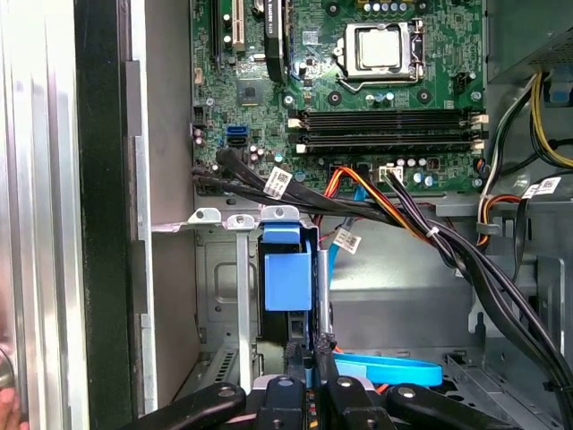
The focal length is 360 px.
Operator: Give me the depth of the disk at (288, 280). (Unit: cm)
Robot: 16.2cm
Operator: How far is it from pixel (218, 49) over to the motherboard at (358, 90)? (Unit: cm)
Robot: 12.2cm
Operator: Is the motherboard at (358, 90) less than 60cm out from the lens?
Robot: yep
